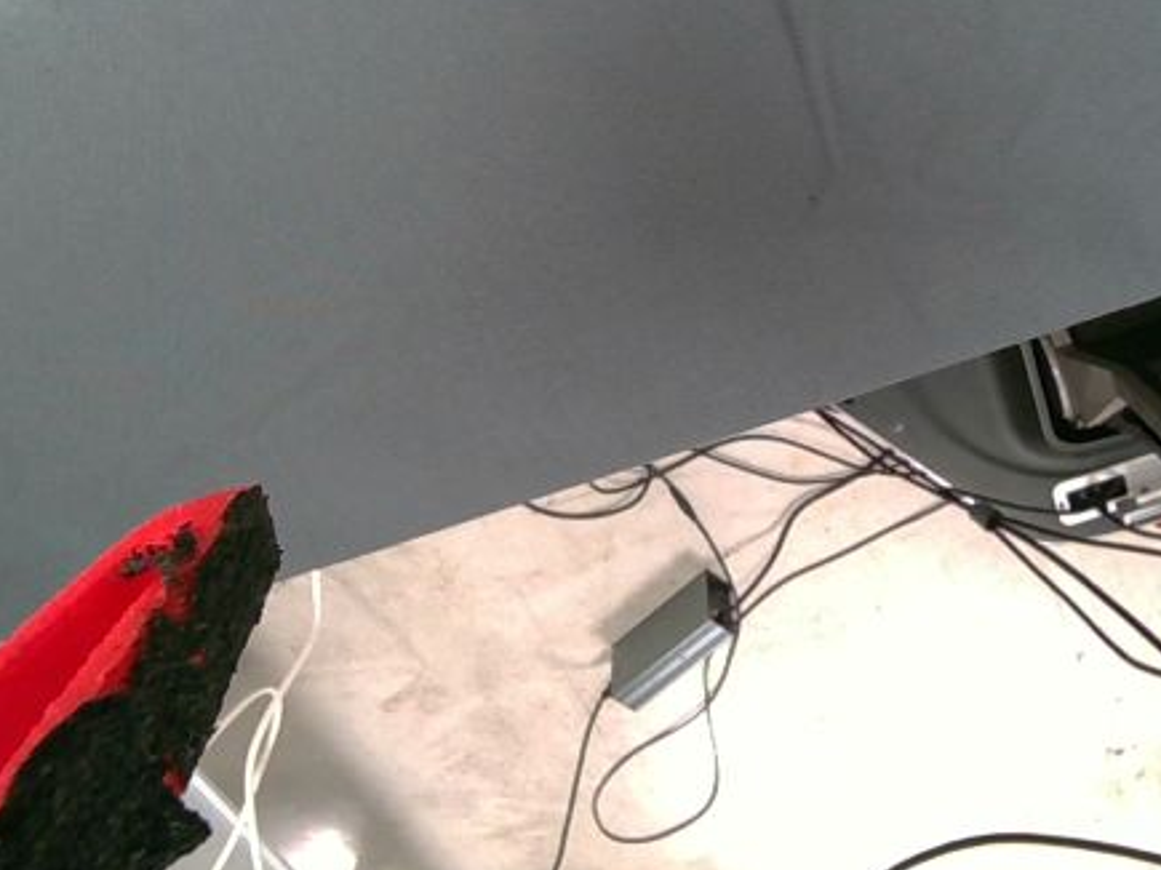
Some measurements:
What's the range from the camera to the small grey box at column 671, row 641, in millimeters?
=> 1508 mm
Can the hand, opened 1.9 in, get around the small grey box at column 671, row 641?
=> No
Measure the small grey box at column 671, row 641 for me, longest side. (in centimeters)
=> 24.5 cm
